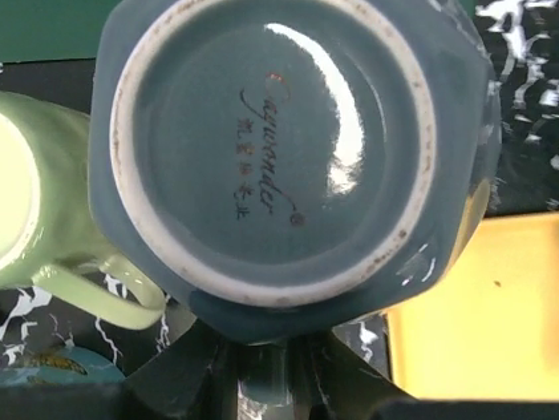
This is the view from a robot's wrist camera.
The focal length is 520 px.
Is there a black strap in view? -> nope
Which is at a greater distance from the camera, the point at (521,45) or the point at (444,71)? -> point at (521,45)
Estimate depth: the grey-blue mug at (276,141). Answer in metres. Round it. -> 0.07
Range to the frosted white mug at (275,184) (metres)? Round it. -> not in this picture
